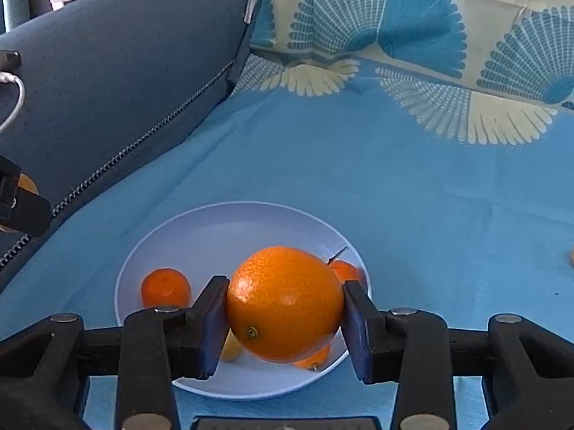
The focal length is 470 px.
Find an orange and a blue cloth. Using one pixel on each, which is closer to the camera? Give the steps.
Orange: pixel (286, 297), depth ≈ 12.1 cm
Blue cloth: pixel (462, 229), depth ≈ 44.3 cm
Compare the depths: 12.1 < 44.3
Closer to the camera: orange
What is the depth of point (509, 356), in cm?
7.5
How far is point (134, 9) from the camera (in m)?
0.525
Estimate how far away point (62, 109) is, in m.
0.401
